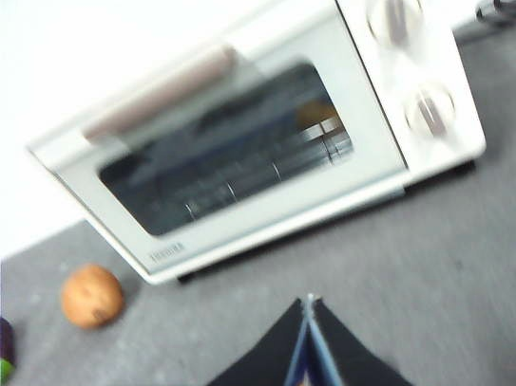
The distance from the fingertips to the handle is 25 centimeters.
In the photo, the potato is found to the left of the gripper.
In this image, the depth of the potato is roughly 48 centimeters.
